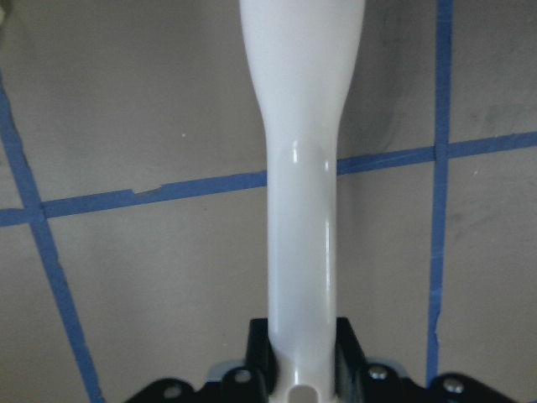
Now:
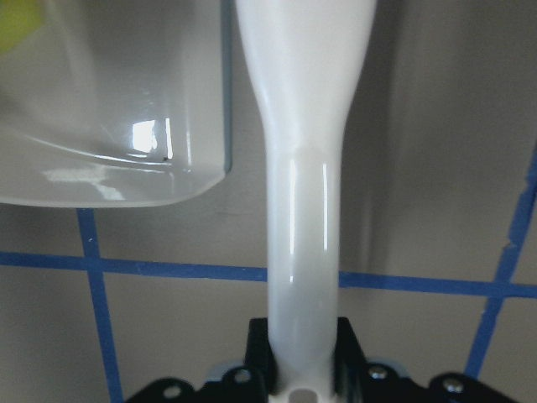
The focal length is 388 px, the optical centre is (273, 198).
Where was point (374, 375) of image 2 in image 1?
on the gripper
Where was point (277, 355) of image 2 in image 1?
moved
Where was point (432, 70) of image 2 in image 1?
out of view
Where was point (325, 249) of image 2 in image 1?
moved
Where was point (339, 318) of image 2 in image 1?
on the gripper
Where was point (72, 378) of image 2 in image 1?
out of view
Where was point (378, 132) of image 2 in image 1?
out of view
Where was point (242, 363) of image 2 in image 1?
on the gripper
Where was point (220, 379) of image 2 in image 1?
on the gripper
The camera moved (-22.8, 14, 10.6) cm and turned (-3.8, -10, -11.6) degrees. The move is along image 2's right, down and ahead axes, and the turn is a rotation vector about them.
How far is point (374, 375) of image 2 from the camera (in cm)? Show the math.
Match in image 1: it moves with the camera, so can't triangulate
Estimated depth ≈ 11.2 cm
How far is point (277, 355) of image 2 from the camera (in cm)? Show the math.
Match in image 1: it moved, so can't triangulate
Estimated depth ≈ 13.0 cm
